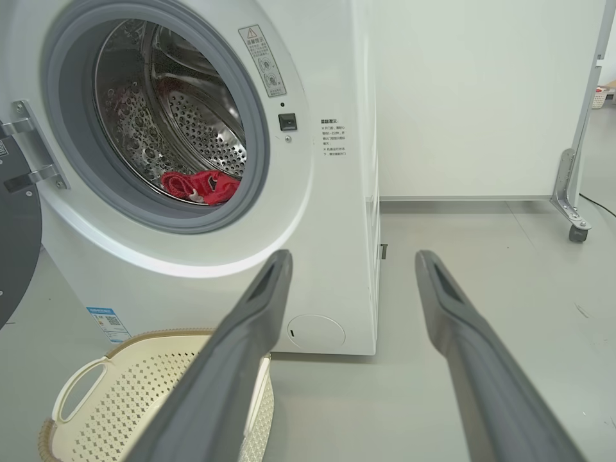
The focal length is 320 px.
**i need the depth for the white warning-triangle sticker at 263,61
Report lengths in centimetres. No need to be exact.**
35 centimetres

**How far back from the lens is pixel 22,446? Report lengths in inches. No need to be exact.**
21 inches

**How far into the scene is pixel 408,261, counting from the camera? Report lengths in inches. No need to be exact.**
32 inches

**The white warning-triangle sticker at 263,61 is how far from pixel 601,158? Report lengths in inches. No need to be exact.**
63 inches

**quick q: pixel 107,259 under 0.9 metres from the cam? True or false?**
true

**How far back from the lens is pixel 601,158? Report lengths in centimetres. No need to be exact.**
122 centimetres

